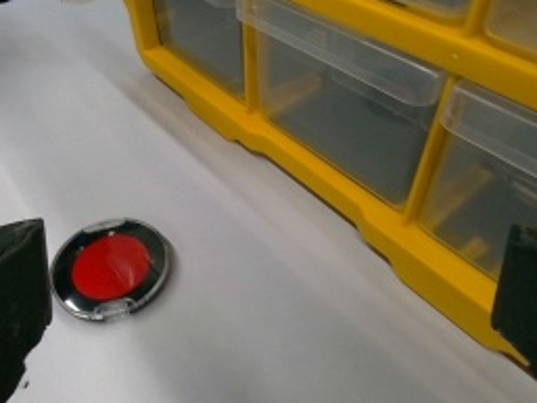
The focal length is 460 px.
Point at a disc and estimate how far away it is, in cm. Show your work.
Pixel: (109, 268)
Edges: (68, 311), (151, 228)
Span in the image = √((151 - 68)² + (311 - 228)²) = 117 px
Actual span ≈ 5.9 cm
Distance = focal length · actual span / span in the image = 460 · 5.9 / 117 = 23.2 cm
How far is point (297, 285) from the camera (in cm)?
22.7
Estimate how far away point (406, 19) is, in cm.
16.6
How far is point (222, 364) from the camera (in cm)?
20.2
